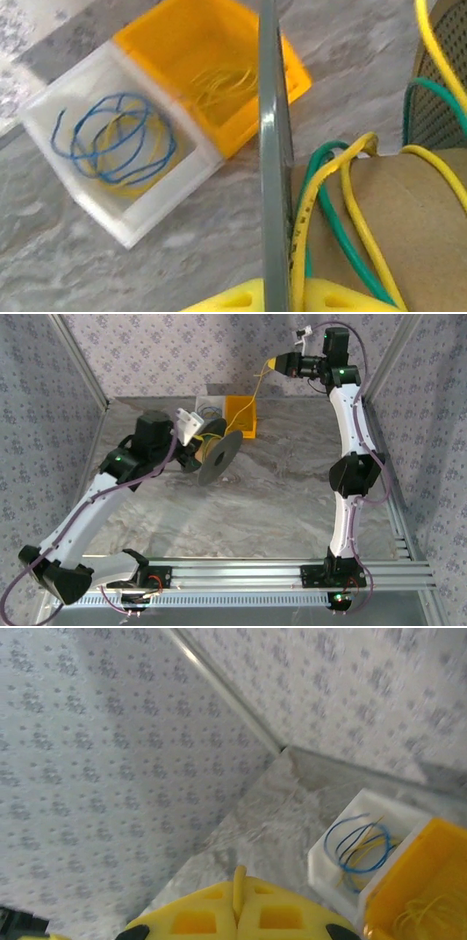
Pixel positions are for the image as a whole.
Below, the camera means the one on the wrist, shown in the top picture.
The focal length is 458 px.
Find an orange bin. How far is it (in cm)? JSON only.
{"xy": [207, 29], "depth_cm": 55.7}
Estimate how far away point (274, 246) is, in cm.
6.8
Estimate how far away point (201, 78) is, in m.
0.53
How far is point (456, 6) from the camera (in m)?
0.16
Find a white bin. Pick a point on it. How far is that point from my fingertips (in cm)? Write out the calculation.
Where the fingertips would meet: at (286, 306), depth ~ 9.3 cm
White bin: at (124, 204), depth ~ 44.6 cm
Forward = object depth - fingertip depth = 44.6 - 9.3 = 35.3 cm
Right of the fingertips ~ -15.3 cm
Down from the fingertips ~ 3.3 cm
Straight-line distance = sqrt(forward**2 + right**2 + down**2) = sqrt(35.3**2 + (-15.3)**2 + 3.3**2) = 38.6 cm
